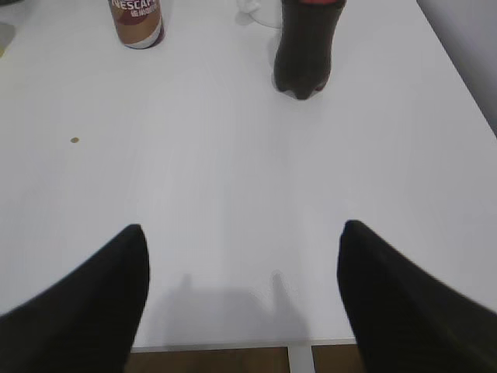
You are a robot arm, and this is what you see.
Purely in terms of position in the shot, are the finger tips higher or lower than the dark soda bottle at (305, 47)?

lower

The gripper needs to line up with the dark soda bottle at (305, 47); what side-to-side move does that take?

2.4 inches right

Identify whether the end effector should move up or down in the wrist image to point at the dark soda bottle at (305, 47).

up

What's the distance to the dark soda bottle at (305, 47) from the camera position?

13.9 inches

